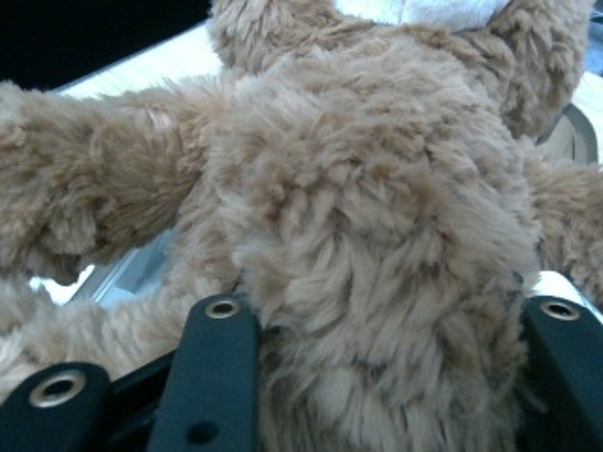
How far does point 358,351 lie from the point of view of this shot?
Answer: 2.6 inches
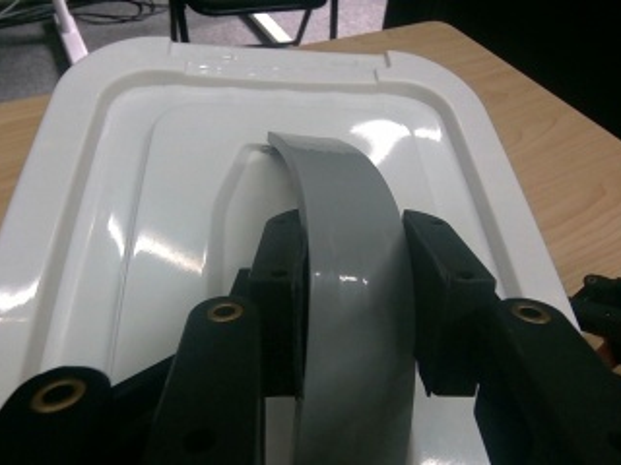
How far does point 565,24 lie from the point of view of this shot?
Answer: 41.6 inches
